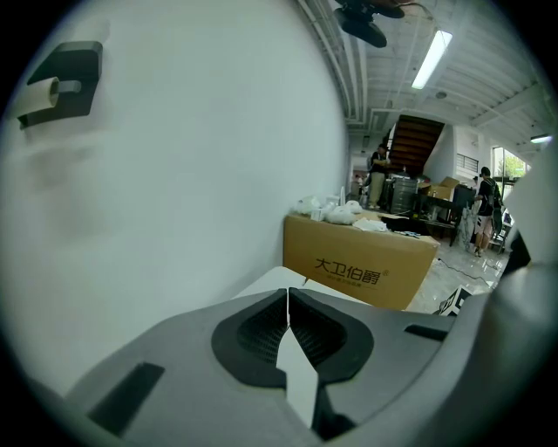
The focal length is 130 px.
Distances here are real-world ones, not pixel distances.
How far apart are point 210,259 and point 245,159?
1.200 ft

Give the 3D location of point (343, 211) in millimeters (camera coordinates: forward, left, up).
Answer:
(631, -315, 59)

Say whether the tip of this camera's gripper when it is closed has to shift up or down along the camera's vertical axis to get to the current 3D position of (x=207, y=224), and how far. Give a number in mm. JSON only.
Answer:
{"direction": "up", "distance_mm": 49}

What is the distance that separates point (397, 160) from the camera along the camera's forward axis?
286.6cm

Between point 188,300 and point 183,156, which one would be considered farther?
point 188,300

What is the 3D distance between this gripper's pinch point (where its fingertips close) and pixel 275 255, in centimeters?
64.6

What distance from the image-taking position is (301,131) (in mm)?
763

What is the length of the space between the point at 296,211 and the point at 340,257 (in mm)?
373

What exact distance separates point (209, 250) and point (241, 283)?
238mm

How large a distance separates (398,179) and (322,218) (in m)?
3.050

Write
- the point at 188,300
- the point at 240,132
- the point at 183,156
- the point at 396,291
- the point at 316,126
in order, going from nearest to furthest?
the point at 183,156, the point at 188,300, the point at 240,132, the point at 396,291, the point at 316,126

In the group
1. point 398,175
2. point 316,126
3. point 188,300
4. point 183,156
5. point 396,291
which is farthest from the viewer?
point 398,175

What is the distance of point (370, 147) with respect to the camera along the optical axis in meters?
3.502

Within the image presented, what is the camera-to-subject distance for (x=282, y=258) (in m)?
0.829

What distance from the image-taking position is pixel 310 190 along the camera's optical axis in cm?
106.7

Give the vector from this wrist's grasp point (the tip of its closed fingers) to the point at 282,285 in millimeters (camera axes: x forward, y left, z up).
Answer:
(329, 8, -168)

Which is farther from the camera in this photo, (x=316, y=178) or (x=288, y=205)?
(x=316, y=178)

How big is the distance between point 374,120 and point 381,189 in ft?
5.827

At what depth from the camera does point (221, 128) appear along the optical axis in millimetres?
326

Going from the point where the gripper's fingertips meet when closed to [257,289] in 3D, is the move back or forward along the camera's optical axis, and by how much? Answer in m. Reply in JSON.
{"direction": "forward", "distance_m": 0.302}

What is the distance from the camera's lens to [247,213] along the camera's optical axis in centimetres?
50.0

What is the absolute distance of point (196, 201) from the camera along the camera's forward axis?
320mm

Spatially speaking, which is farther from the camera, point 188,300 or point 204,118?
point 188,300

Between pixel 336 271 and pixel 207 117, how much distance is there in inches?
32.61

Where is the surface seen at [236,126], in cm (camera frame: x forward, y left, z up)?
(36.6, 15.1, 32.4)

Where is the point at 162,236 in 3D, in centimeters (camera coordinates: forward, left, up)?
(25.3, 28.9, -3.1)

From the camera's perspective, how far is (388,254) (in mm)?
495
